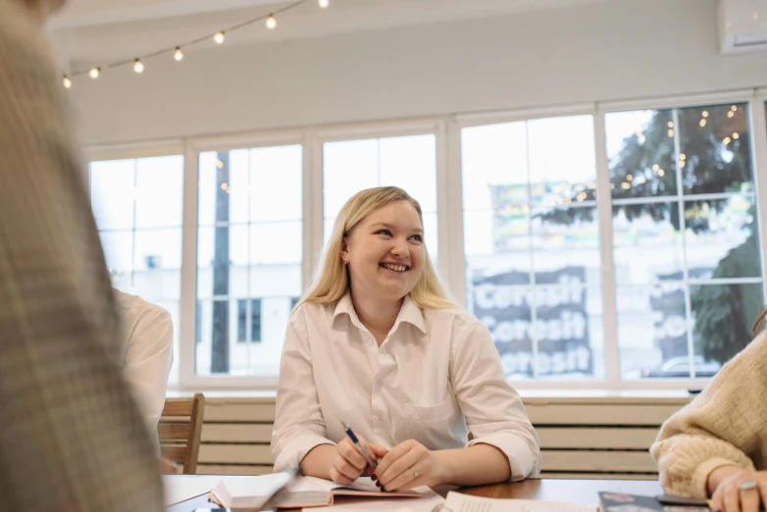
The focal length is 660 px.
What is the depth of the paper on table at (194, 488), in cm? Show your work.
Opposite edges: (163, 484), (220, 477)
Physical span ≈ 12.3 cm
Span in the image = √((220 - 163)² + (484 - 477)²) = 57 px
Distance from the camera = focal length · physical span / span in the image = 660 · 12.3 / 57 = 142.4 cm
